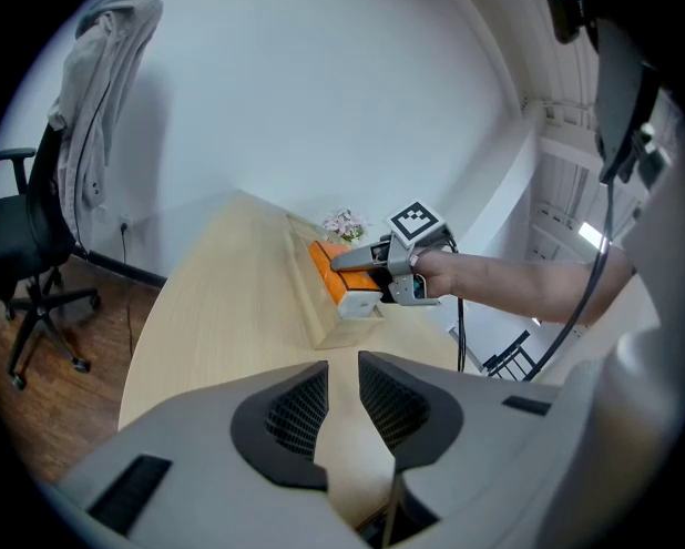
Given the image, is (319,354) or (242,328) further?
(319,354)

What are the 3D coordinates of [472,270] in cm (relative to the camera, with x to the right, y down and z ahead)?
(18.5, -0.6, 20.3)

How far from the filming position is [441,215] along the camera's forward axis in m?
1.185

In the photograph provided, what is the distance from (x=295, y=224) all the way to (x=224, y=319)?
0.338 m

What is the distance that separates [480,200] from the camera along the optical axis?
994mm

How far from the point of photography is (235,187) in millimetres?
624

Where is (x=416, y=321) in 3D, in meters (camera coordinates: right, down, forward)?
(0.283, 0.179, 0.599)

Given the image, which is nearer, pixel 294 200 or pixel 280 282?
pixel 280 282

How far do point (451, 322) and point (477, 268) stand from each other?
1.687m

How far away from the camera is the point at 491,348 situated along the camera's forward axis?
8.513ft

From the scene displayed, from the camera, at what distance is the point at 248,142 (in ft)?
1.761

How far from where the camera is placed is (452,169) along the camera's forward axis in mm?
967

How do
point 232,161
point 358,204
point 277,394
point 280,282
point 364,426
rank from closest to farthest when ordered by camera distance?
1. point 277,394
2. point 364,426
3. point 280,282
4. point 232,161
5. point 358,204

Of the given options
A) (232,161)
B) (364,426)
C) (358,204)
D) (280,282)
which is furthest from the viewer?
(358,204)

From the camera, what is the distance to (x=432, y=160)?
2.902 feet

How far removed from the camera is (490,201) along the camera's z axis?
36.95 inches

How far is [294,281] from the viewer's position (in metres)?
0.338

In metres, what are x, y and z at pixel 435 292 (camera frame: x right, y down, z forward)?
(0.135, 0.026, 0.224)

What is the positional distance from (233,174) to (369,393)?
861 millimetres

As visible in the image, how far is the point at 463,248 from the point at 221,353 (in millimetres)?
1499

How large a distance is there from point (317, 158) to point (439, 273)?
0.759 meters

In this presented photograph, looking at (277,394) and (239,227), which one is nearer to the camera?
(277,394)

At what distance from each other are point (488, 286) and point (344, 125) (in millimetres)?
862
